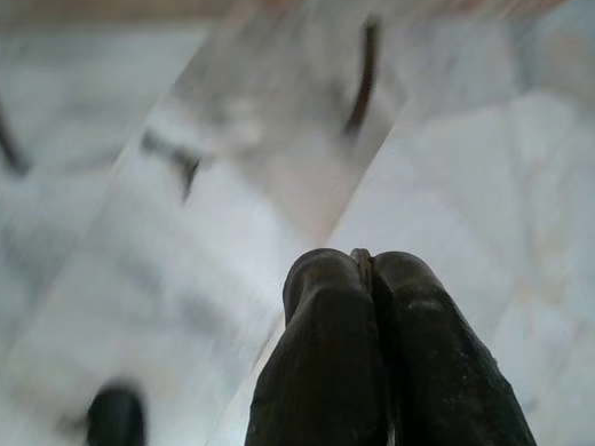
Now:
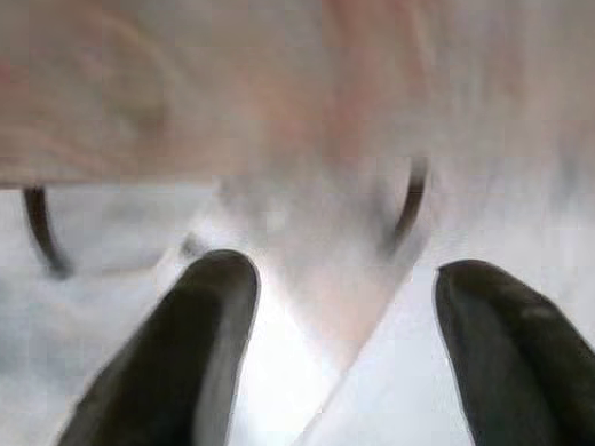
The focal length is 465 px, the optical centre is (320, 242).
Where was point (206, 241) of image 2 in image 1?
[167, 136]
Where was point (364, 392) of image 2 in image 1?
hidden
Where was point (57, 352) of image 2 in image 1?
[22, 246]
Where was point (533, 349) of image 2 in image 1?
on the gripper
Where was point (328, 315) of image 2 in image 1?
[295, 203]
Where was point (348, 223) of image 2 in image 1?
[309, 111]
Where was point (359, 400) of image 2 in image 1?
hidden
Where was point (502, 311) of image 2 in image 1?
on the gripper
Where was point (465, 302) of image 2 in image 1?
on the gripper
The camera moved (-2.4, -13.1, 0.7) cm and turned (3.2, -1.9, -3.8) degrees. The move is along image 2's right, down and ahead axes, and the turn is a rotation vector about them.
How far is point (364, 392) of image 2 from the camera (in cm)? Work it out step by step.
Same point in image 1: hidden, so can't triangulate
Depth by eye ≈ 70.5 cm
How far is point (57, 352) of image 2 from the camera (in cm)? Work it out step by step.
Same point in image 1: (22, 246)
Lens distortion: small
Without the rotation = (22, 246) rotated by (-3.2, 1.9, 3.8) degrees = (43, 253)
Parallax in y = 253 - 352 = -99 px
Pixels from centre = 253 - 242 = 11 px
Depth = (focal length × move down - pixels from centre × move ahead) / parallax = (465 × (-13.1) - 11 × 0.7) / (-99) = (-6091.5 - 7.7) / (-99) = -6099.2 / (-99) = 61.6 cm
